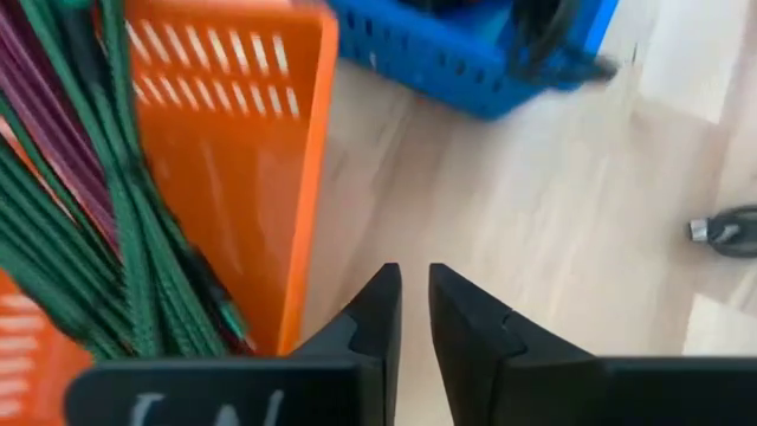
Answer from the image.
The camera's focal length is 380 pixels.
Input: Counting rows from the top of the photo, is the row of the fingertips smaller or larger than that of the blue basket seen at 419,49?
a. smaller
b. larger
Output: b
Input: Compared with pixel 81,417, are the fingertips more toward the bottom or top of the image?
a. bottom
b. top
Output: b
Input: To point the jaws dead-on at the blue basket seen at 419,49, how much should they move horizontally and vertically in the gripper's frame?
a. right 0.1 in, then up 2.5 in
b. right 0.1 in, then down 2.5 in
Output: a
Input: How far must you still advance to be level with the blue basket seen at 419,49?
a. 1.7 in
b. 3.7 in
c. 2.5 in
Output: a
